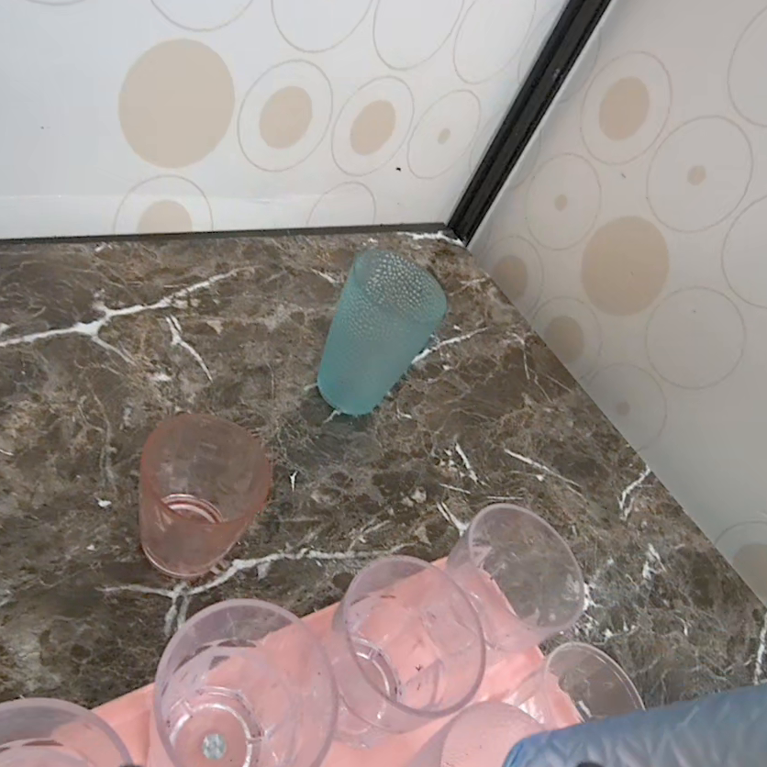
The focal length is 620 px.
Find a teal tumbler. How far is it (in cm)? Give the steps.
Position in the image: (390, 311)
Opposite edges: (337, 411), (411, 263)
Size in the image = sqrt((411 - 337)^2 + (411 - 263)^2) = 165 px
Physical size ≈ 12.9 cm
Depth = focal length * physical size / size in the image = 620 * 12.9 / 165 = 48.5 cm
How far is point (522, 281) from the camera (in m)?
0.830
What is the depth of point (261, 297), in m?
0.583
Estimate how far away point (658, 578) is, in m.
0.571
